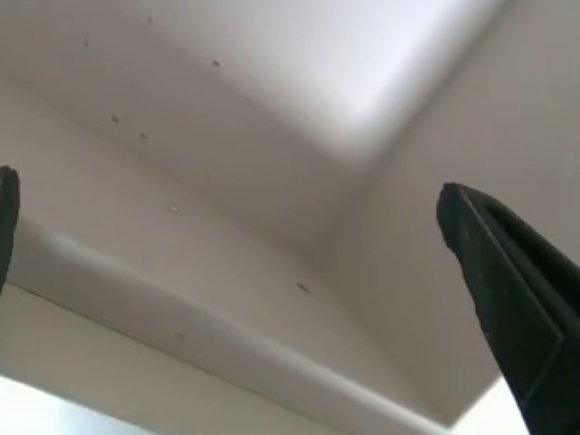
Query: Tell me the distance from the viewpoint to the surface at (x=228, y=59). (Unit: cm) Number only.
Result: 25.8
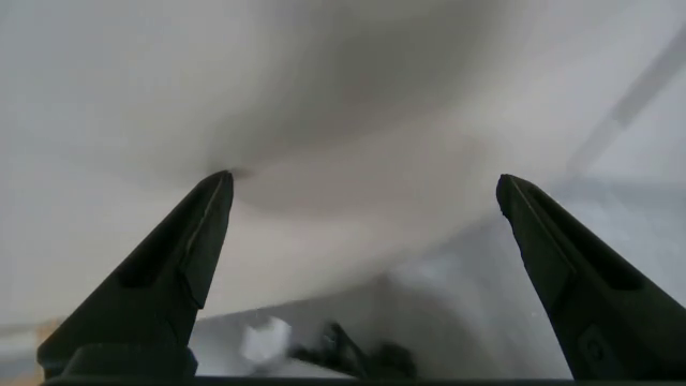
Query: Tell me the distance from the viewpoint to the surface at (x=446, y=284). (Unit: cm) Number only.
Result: 63.0
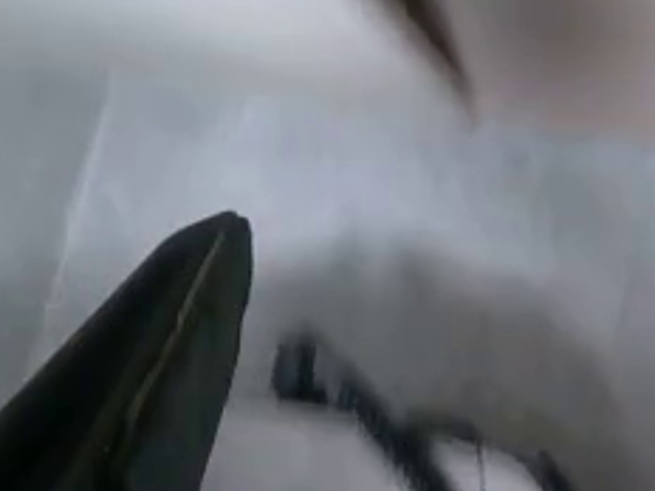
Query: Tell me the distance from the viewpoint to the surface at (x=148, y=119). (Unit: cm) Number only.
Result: 92.6
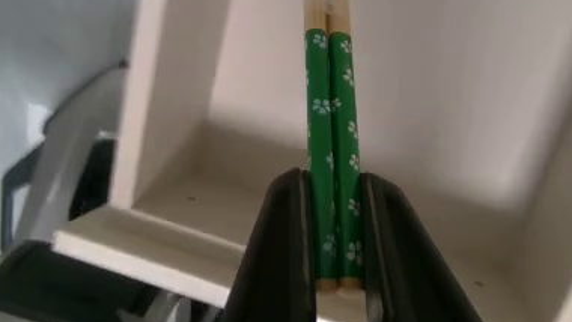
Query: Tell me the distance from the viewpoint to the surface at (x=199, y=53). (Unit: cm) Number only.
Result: 41.5
